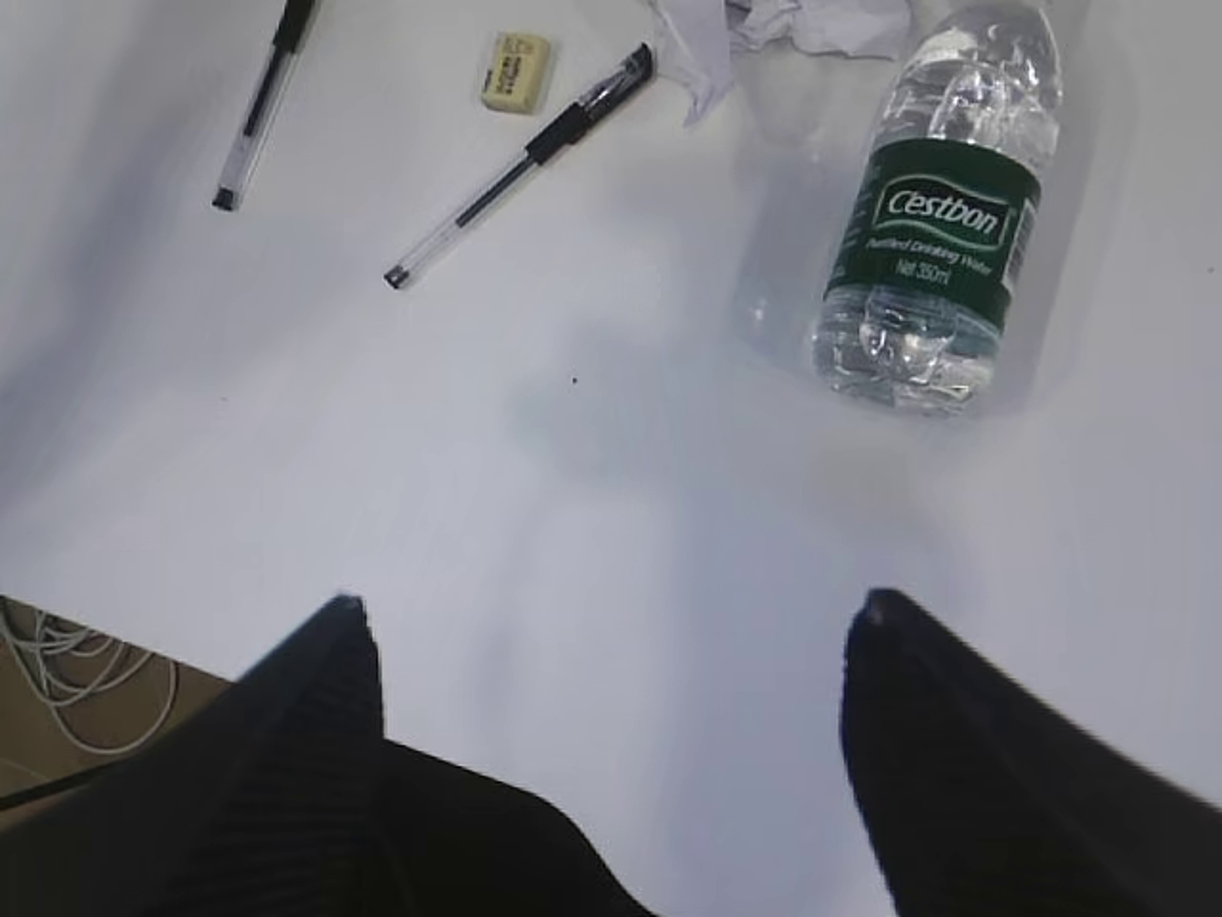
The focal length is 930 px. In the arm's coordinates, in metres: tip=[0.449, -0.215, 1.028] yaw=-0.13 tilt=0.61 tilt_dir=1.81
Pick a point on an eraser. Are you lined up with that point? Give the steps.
Eraser: at (514, 69)
Going straight down, the gripper lands at: (751, 570)
Error right in the picture ≈ -0.096 m
Error up in the picture ≈ 0.215 m
Picture right, in the arm's axes = (cos(yaw), sin(yaw)) = (cos(-0.13), sin(-0.13)) = (0.992, -0.130)
Picture up, in the arm's axes = (-sin(yaw), cos(yaw)) = (0.130, 0.992)
Move = error right · picture right + error up · picture up = -0.096 · (0.992, -0.130) + 0.215 · (0.130, 0.992) = (-0.067, 0.226) m
Target = tip + move = (0.449, -0.215) + (-0.067, 0.226) = (0.382, 0.011) m
Distance to move = √((-0.067)² + 0.226²) = 0.236 m
Lined up (within 0.02 m)? 0.236 ≥ 0.02, so no
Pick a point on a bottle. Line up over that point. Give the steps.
Bottle: at (936, 211)
Going straight down, the gripper lands at: (751, 570)
Error right in the picture ≈ 0.067 m
Error up in the picture ≈ 0.117 m
Picture right, in the arm's axes = (cos(yaw), sin(yaw)) = (cos(-0.13), sin(-0.13)) = (0.992, -0.130)
Picture up, in the arm's axes = (-sin(yaw), cos(yaw)) = (0.130, 0.992)
Move = error right · picture right + error up · picture up = 0.067 · (0.992, -0.130) + 0.117 · (0.130, 0.992) = (0.082, 0.107) m
Target = tip + move = (0.449, -0.215) + (0.082, 0.107) = (0.531, -0.108) m
Distance to move = √(0.082² + 0.107²) = 0.135 m
Lined up before moving (within 0.02 m)? 0.135 ≥ 0.02, so no
